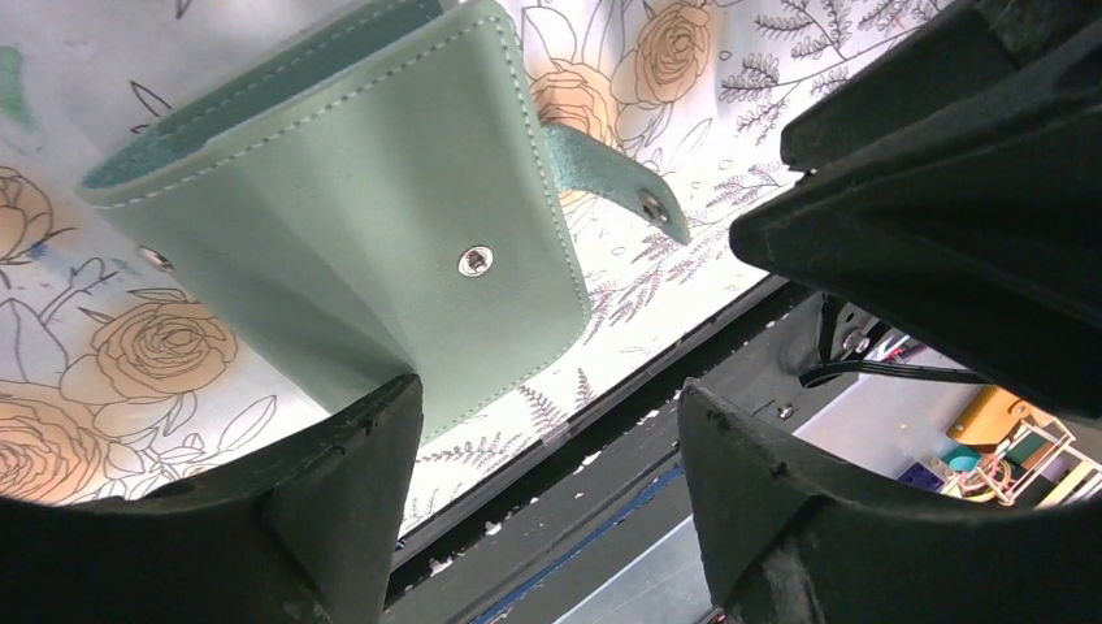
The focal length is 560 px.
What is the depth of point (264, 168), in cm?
9.8
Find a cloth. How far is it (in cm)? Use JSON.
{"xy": [143, 397], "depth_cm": 12.8}
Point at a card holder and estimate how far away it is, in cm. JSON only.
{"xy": [338, 194], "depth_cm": 10.8}
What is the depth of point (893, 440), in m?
0.502
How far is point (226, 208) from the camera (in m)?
0.099
